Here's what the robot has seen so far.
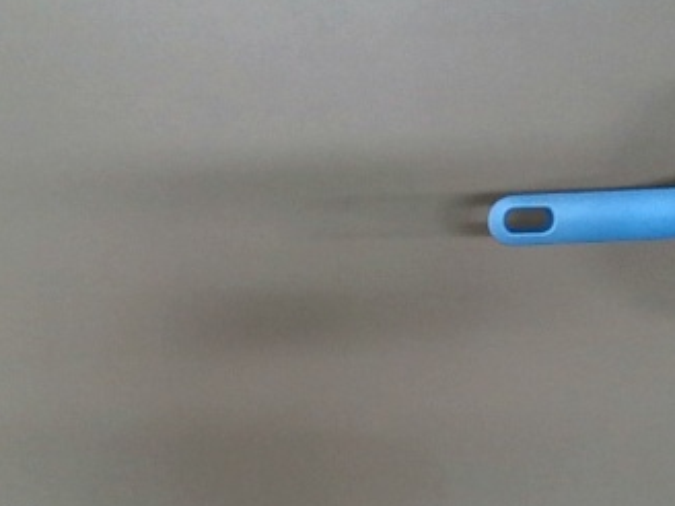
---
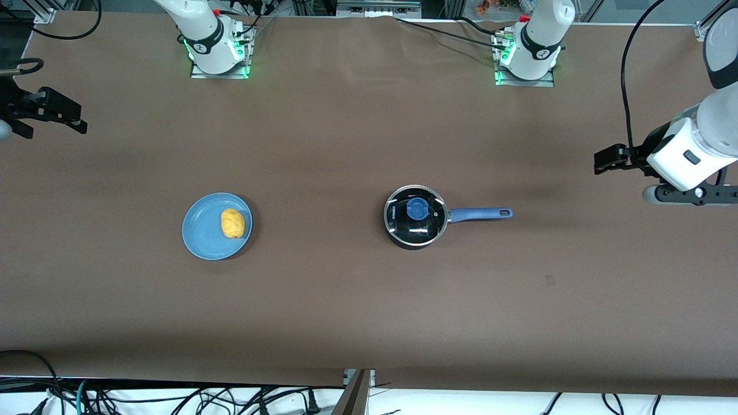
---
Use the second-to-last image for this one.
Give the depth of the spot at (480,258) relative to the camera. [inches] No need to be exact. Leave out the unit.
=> 22
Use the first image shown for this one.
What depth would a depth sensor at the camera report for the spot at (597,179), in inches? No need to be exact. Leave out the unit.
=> 21
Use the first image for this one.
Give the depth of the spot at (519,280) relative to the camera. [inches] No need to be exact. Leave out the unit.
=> 22
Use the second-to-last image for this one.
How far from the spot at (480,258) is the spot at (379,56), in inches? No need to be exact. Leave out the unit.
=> 6
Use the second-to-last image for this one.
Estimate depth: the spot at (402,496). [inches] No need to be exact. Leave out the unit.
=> 24
